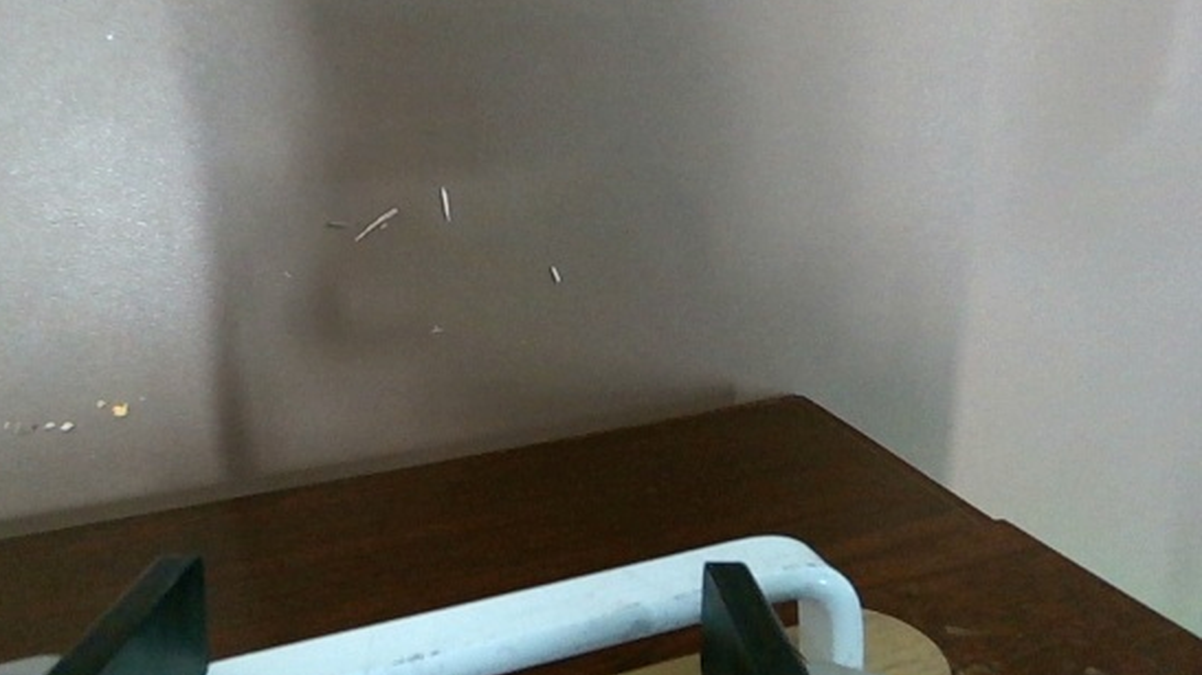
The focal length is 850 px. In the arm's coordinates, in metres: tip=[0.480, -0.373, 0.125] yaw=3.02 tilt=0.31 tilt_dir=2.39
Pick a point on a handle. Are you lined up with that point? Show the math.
Handle: at (521, 634)
Where the gripper would land: (452, 582)
Error right in the image ≈ 0.009 m
Error up in the image ≈ -0.003 m
Image right, in the arm's axes = (cos(yaw), sin(yaw)) = (cos(3.02), sin(3.02)) = (-0.993, 0.121)
Image up, in the arm's axes = (-sin(yaw), cos(yaw)) = (-0.121, -0.993)
Move = error right × image right + error up × image up = 0.009 × (-0.993, 0.121) + (-0.003) × (-0.121, -0.993) = (-0.009, 0.004) m
New position = tip + move = (0.480, -0.373) + (-0.009, 0.004) = (0.471, -0.369) m
Length of the move = √((-0.009)² + 0.004²) = 0.010 m
Lined up (within 0.02 m)? 0.010 < 0.02, so yes
